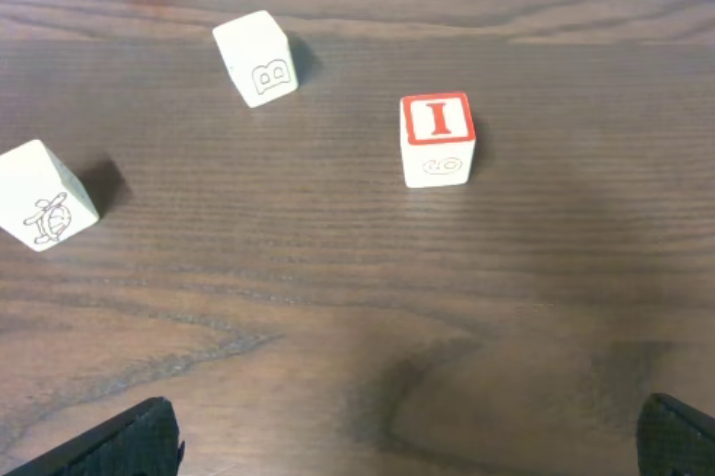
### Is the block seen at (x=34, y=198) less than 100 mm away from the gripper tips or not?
nope

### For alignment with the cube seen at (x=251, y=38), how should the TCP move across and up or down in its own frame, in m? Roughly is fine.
left by 0.07 m and up by 0.07 m

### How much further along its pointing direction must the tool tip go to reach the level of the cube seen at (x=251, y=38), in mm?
about 184 mm

